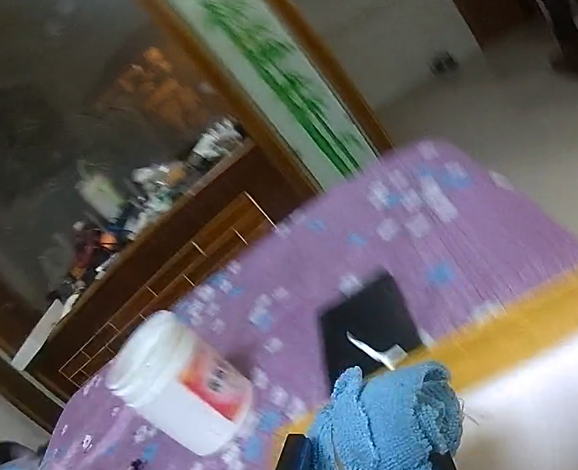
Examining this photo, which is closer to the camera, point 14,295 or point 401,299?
point 401,299

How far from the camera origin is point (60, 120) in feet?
4.02

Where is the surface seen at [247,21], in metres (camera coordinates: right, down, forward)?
(-0.140, -0.626, 1.138)

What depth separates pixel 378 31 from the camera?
3962 mm

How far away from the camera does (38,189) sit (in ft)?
4.33

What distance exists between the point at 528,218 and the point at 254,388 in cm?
27.6

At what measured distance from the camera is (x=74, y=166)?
51.08 inches

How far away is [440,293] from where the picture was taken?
0.966 feet

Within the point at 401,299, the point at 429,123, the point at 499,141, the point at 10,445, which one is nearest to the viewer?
the point at 401,299

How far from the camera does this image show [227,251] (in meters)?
1.22

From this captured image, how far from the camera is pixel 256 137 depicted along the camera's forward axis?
113.3 cm

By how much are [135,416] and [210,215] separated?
74.3 centimetres

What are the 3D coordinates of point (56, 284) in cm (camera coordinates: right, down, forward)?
(-89.1, 13.5, 146.7)

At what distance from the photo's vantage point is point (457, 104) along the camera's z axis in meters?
3.00

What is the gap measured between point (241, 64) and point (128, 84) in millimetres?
343

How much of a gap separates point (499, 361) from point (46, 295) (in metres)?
1.68

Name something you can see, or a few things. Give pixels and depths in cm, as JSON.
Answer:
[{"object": "bunched blue cloth", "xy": [382, 452], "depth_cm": 9.8}]

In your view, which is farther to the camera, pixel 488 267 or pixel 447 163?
pixel 447 163
